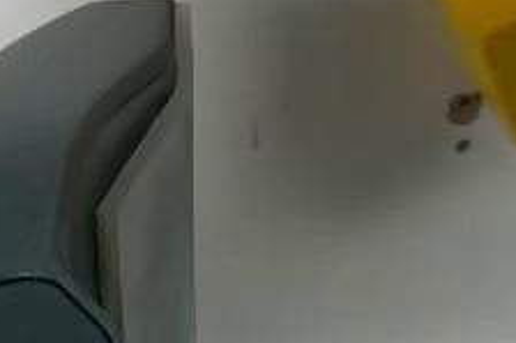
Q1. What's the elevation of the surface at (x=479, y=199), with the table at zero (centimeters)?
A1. 0.0

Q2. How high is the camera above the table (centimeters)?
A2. 22.0

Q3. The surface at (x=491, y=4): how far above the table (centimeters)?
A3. 3.5

